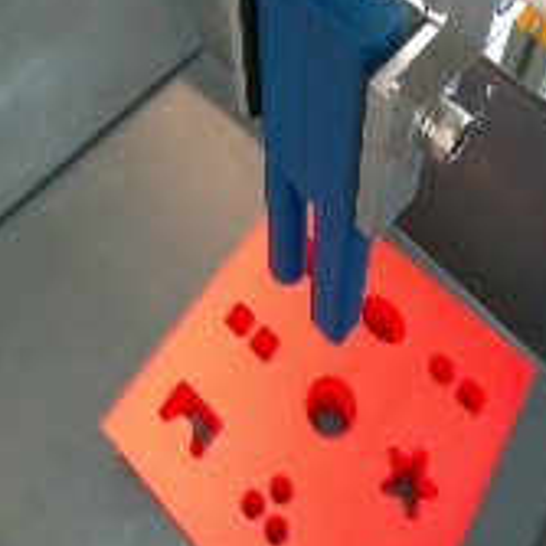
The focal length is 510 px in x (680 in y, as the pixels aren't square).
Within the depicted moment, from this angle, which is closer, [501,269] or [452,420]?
[452,420]

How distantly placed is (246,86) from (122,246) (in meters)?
0.376

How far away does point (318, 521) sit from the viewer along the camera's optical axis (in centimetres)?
34.3

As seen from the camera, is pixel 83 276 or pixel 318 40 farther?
pixel 83 276

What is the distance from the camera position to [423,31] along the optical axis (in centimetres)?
10.5

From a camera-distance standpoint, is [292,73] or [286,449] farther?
[286,449]

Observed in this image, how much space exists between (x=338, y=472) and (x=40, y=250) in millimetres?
323

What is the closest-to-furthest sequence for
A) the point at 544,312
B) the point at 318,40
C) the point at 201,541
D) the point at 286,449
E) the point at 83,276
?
the point at 318,40, the point at 201,541, the point at 286,449, the point at 544,312, the point at 83,276

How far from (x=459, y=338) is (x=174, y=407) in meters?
0.221

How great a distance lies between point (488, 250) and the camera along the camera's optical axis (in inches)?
17.08

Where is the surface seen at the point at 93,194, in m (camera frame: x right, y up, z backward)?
(-0.180, 0.060, -0.519)

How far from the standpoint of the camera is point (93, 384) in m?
0.440

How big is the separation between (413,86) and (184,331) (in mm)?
319

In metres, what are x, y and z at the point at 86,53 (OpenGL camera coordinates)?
(-0.195, 0.173, -0.536)

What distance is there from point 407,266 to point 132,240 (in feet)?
0.847

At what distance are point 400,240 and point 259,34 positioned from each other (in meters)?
0.382

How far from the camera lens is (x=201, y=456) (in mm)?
388

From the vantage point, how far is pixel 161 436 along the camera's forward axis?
1.208 ft

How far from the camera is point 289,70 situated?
128mm

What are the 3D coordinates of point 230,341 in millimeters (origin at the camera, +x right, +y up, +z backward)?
(-32, -39, -396)

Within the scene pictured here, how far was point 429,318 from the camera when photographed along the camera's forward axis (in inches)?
15.72

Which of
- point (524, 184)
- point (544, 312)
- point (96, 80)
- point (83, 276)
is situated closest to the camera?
point (524, 184)

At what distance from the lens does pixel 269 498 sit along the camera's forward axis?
34.9cm
